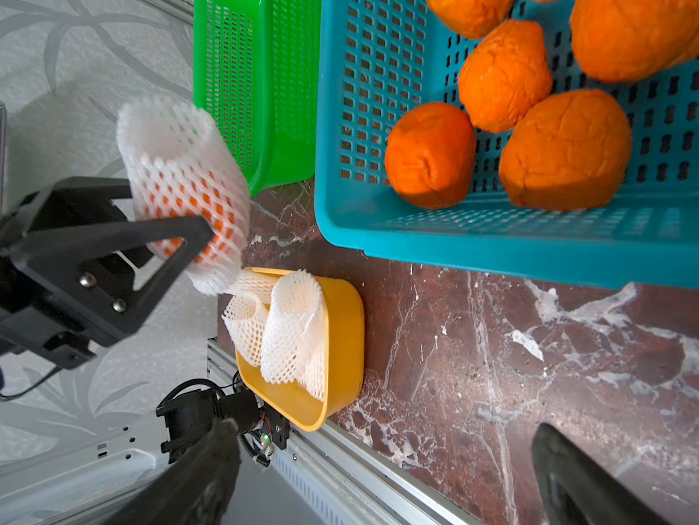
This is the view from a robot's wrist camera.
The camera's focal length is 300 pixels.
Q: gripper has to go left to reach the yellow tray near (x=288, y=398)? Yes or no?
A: yes
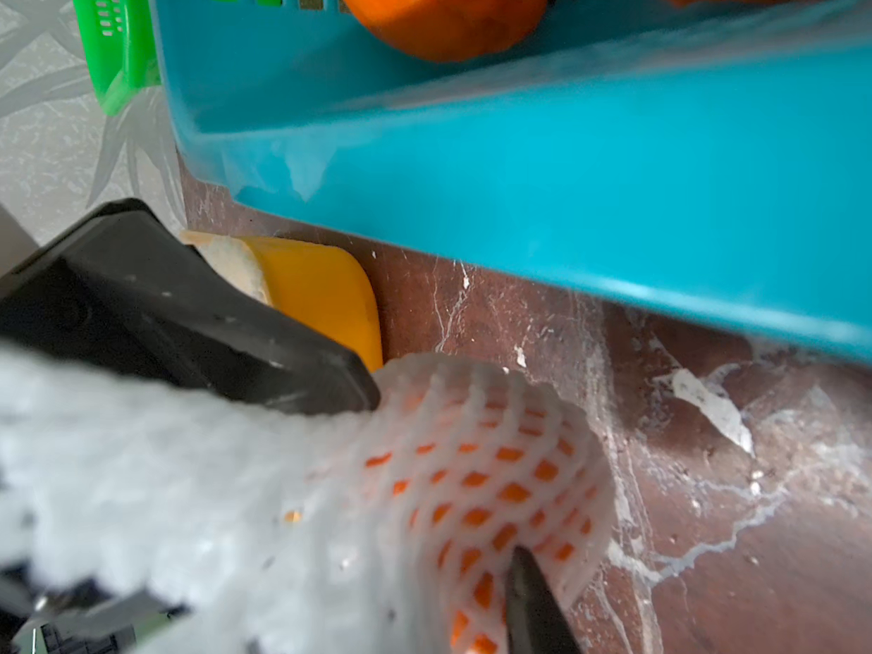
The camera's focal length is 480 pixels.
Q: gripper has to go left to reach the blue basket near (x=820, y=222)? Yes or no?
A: no
